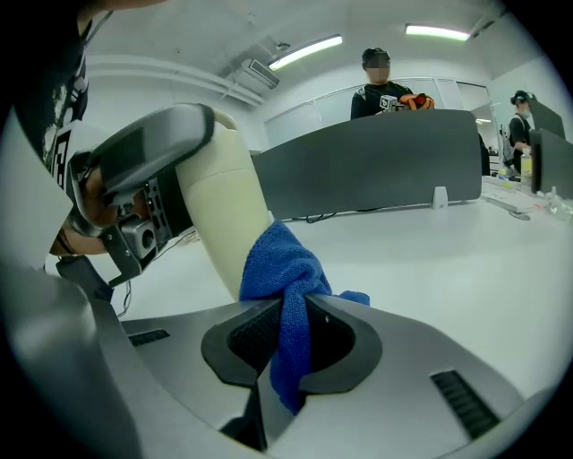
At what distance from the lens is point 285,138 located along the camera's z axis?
2.408 m

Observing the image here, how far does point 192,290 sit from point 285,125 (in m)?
2.966

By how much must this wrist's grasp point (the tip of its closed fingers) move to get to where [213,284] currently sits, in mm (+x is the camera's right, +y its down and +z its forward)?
(-168, 70, 153)

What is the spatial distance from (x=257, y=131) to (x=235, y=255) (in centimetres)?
333.7

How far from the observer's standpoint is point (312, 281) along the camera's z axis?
0.322ft

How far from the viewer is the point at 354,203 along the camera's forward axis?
363 mm

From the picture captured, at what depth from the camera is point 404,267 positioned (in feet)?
0.515

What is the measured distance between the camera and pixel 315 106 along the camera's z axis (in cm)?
191.1

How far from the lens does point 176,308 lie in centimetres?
20.8

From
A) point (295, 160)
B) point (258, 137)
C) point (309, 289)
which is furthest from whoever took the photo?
point (258, 137)

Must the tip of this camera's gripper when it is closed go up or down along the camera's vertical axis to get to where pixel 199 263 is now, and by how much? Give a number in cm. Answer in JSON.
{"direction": "down", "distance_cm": 5.7}

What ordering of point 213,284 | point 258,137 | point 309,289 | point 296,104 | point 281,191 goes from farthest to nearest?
point 258,137
point 296,104
point 281,191
point 213,284
point 309,289

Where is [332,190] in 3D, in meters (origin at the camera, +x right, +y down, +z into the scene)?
(0.113, -0.109, 0.372)

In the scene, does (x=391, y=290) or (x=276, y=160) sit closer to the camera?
(x=391, y=290)

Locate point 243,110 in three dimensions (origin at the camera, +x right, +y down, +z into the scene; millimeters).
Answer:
(-1045, -2504, 2243)

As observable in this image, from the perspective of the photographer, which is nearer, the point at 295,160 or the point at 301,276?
the point at 301,276

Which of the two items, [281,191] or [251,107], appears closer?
[281,191]

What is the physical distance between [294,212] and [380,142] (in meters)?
0.329

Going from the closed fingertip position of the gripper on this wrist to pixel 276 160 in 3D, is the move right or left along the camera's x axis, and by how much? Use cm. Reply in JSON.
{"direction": "left", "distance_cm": 4.6}

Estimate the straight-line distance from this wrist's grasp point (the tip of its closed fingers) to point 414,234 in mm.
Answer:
261

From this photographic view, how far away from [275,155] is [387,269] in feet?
1.338

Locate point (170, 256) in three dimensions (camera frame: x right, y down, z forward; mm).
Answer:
(-559, 129, 486)

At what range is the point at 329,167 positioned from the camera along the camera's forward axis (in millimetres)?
343

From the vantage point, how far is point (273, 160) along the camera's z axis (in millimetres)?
399

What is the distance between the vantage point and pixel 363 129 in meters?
0.264

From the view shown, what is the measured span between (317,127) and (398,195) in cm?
250.5

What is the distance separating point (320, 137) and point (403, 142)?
0.210m
